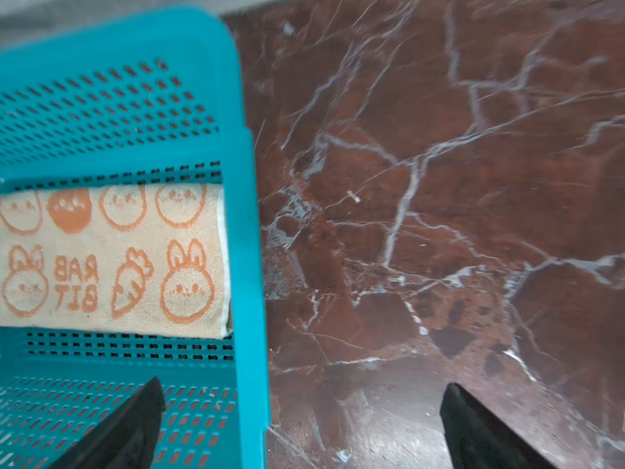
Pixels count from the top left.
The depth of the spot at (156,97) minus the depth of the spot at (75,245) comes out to -6.6cm.
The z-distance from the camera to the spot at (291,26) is 24.1cm.
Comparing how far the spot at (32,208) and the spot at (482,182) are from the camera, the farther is the spot at (32,208).
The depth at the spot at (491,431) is 7.3cm.
